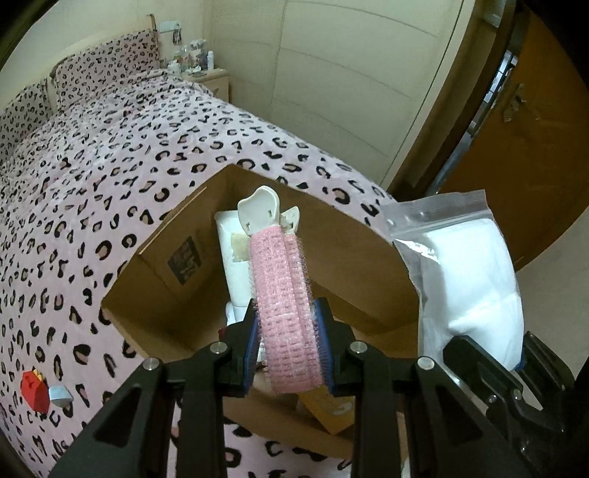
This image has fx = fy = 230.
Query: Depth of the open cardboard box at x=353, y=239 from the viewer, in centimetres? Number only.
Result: 17.9
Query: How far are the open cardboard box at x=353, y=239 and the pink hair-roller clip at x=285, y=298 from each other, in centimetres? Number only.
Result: 10.2
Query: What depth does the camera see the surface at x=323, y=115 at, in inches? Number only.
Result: 38.2
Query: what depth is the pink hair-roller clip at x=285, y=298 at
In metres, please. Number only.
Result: 0.097
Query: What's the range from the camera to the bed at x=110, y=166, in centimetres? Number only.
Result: 38.8
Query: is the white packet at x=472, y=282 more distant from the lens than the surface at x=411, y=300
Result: No.
